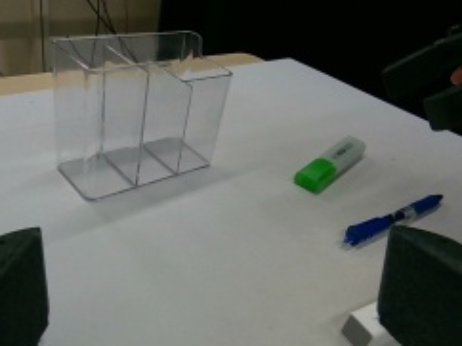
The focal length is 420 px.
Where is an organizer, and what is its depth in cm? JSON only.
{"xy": [140, 86], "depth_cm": 27.7}
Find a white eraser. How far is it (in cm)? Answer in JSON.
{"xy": [365, 333], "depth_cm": 23.1}
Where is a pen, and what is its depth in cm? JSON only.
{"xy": [361, 232], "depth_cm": 32.0}
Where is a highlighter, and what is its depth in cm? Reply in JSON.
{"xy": [314, 176], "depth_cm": 37.0}
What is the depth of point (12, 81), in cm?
51.3
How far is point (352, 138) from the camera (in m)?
0.43
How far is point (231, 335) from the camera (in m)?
0.24
